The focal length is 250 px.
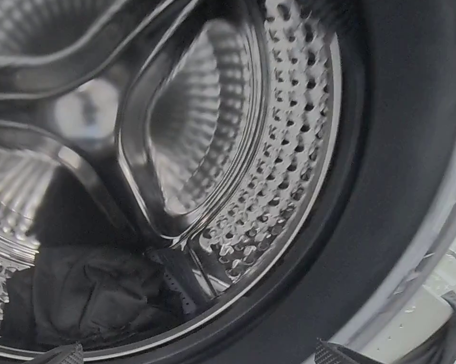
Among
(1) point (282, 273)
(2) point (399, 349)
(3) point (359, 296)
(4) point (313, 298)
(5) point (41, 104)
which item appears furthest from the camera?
(2) point (399, 349)

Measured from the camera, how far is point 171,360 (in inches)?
6.20

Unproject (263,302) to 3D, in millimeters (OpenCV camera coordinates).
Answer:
(29, 91, 175)

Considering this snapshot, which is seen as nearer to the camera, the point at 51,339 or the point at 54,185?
the point at 51,339

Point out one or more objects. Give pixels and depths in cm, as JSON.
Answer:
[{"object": "dark garment", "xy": [88, 300], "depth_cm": 19.5}]

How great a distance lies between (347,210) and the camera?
0.470 ft

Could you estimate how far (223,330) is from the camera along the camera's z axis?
172 mm

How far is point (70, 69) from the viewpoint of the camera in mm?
236

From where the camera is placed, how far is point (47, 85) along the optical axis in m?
0.232

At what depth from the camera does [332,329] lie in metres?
0.129

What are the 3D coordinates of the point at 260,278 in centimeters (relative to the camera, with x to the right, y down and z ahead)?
(2.8, 7.6, 18.8)

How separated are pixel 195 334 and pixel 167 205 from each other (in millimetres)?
225

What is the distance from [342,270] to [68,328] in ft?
0.748

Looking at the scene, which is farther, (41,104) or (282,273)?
(41,104)

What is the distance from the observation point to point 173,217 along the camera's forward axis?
0.377 metres

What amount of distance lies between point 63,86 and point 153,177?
0.167 metres

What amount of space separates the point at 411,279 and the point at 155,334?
0.207 metres

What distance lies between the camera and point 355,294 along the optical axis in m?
0.127
